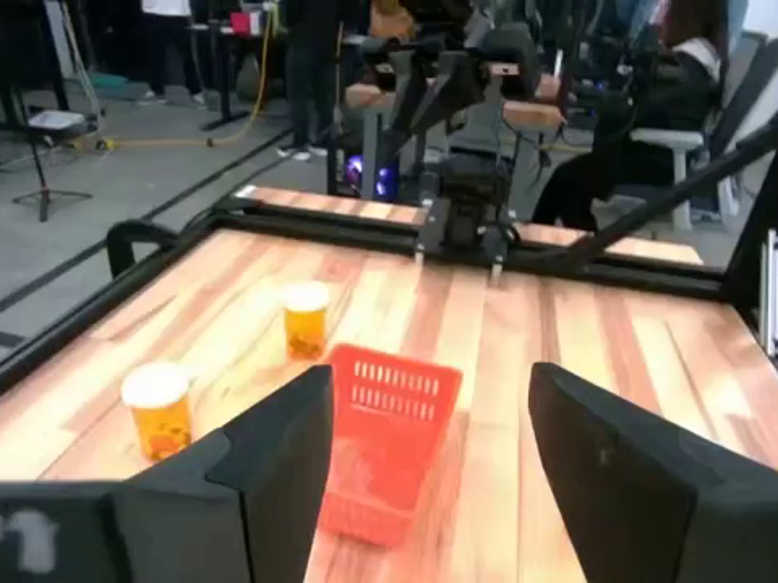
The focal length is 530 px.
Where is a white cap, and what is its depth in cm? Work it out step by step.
Position in the image: (156, 382)
Opposite edges: (122, 384), (188, 384)
Size in the image = 188 - 122 = 66 px
Physical size ≈ 4.7 cm
Depth = focal length * physical size / size in the image = 530 * 4.7 / 66 = 37.7 cm
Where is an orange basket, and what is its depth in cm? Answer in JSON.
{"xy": [394, 391], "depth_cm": 45.9}
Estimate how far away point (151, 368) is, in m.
0.399
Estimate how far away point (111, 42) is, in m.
4.485
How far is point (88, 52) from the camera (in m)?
4.483
